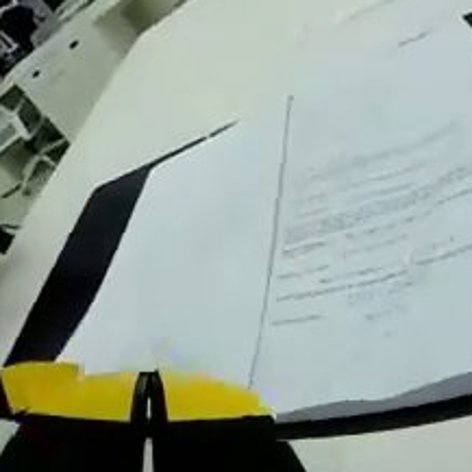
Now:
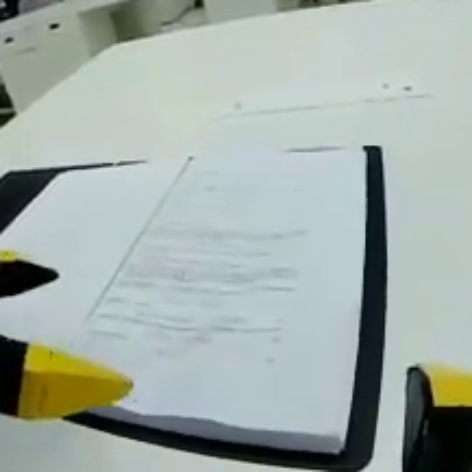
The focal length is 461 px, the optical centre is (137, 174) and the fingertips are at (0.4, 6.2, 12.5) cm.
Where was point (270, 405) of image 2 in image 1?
out of view
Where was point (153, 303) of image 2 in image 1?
[333, 263]
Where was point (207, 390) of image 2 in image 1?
[448, 337]
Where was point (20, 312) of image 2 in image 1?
[181, 332]
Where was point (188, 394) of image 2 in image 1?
[428, 353]
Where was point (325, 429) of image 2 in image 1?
out of view
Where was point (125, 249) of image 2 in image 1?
[269, 217]
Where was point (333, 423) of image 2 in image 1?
out of view
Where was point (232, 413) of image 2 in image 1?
out of view
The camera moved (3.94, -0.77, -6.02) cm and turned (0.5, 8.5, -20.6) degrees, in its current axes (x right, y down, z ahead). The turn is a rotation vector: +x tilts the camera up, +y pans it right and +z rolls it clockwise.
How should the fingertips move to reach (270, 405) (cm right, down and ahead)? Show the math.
Same point in image 1: out of view, so can't triangulate
Estimated depth ≈ 21.1 cm
Right of the camera ≈ 6.9 cm
Down from the camera ≈ 12.0 cm
From the fingertips = (right, down, depth) - fingertips = (6.9, 12.0, 21.1) - (0.4, 6.2, 12.5) = (6.5, 5.8, 8.6) cm
Is that point where the fingertips would close? no
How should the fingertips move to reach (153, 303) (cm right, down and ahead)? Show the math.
Same point in image 1: (333, 263)
Lens distortion: too large to triangulate
Estimated depth ≈ 31.2 cm
Right of the camera ≈ 1.1 cm
Down from the camera ≈ 9.0 cm
From the fingertips = (right, down, depth) - fingertips = (1.1, 9.0, 31.2) - (0.4, 6.2, 12.5) = (0.7, 2.8, 18.7) cm
Is that point where the fingertips would close? no
